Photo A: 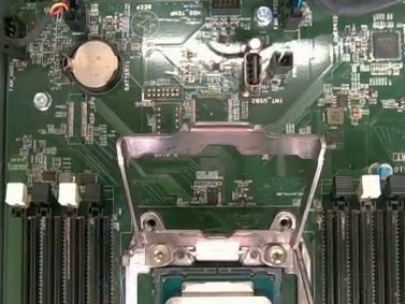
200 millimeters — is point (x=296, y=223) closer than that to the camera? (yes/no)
yes

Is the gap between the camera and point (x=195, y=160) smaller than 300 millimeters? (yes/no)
yes

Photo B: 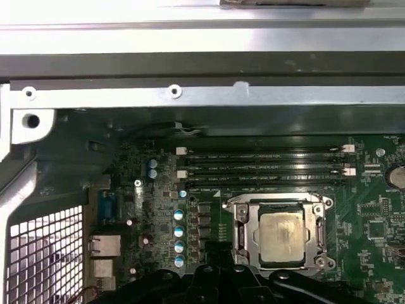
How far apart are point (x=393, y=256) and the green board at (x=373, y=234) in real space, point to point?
26 millimeters

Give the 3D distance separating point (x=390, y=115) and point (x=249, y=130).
93 millimeters

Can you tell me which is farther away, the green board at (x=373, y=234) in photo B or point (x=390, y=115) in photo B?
the green board at (x=373, y=234) in photo B

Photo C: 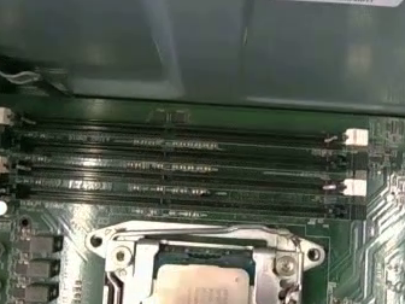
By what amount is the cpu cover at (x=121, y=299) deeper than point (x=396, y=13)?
83 millimeters

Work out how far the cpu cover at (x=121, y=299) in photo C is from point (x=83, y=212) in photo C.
40 millimeters

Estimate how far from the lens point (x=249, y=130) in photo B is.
202 millimeters

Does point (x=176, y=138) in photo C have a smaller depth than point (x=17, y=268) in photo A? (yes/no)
no

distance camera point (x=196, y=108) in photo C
213 millimeters

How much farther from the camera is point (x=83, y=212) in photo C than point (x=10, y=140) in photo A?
27 millimeters

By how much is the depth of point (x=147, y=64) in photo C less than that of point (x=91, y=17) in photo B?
89 millimeters

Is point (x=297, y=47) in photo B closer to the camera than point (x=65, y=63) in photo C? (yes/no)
no

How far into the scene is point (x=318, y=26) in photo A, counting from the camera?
184 millimeters

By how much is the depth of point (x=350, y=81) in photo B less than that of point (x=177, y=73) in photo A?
97 millimeters

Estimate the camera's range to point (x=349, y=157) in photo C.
195 millimeters

